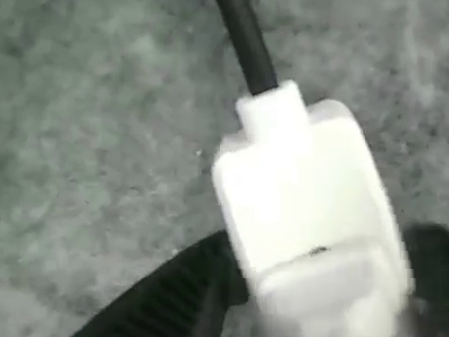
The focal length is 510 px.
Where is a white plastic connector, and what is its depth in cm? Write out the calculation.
Pixel: (301, 191)
Edge pixels: (247, 281), (395, 228)
Span in pixels = √((395 − 247)² + (281 − 228)²) = 157 px
Actual span ≈ 3.0 cm
Distance from the camera = focal length × actual span / span in pixels = 510 × 3.0 / 157 = 9.7 cm
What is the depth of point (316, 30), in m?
0.092
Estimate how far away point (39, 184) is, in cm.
10.0
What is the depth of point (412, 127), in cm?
10.1
